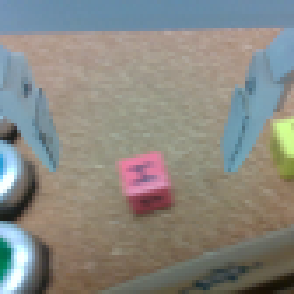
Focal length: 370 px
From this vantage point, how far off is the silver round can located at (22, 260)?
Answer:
roughly 27.5 centimetres
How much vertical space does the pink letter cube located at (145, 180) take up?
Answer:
roughly 3.5 centimetres
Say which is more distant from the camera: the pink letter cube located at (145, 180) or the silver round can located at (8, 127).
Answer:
the silver round can
